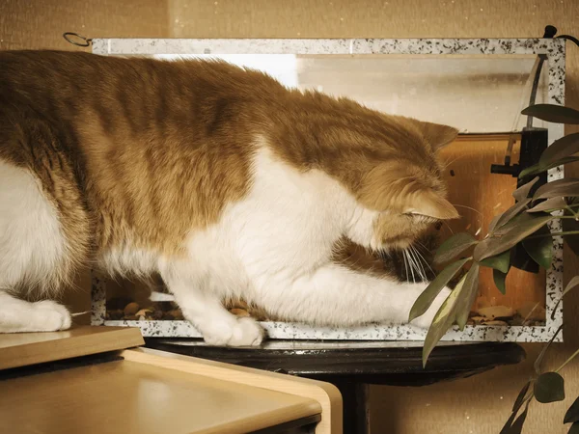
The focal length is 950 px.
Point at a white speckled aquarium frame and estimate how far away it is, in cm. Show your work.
Pixel: (369, 46)
Endpoints: (95, 50), (558, 220)
Size in pixels = √((558 − 95)² + (220 − 50)²) = 493 px
Physical size ≈ 52.0 cm
Distance from the camera = focal length × physical size / size in pixels = 950 × 52.0 / 493 = 100.2 cm
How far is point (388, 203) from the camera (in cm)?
98.5
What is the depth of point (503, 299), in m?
1.00
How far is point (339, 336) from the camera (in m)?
1.00
